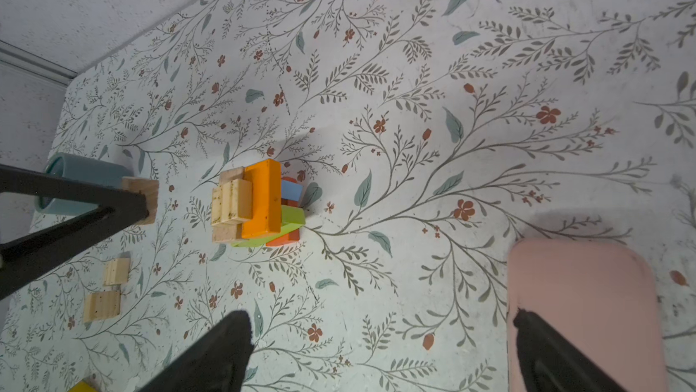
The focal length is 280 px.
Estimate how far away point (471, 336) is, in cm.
19.5
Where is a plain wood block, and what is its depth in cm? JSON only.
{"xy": [118, 266], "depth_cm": 36.3}
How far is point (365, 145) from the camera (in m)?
0.27
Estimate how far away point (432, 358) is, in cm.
20.2
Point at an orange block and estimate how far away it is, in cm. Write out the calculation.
Location: (261, 173)
Edges: (261, 161), (261, 235)
Apparent size = 235 - 161 = 74 px
Real size ≈ 5.8 cm
Depth = focal length * real size / apparent size = 280 * 5.8 / 74 = 21.9 cm
